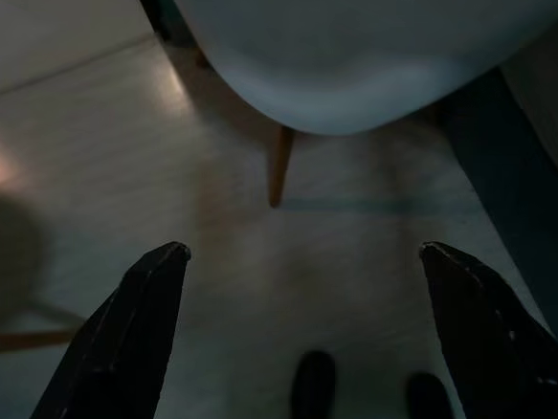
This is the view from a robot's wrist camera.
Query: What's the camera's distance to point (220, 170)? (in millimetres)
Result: Approx. 813 mm
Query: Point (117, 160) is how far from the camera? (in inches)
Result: Approx. 33.2 in
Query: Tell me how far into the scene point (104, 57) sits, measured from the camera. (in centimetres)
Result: Approx. 95.2 cm
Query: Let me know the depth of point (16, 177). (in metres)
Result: Approx. 0.857 m
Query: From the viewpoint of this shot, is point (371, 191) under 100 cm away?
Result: Yes
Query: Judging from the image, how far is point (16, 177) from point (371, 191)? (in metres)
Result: Approx. 0.774 m
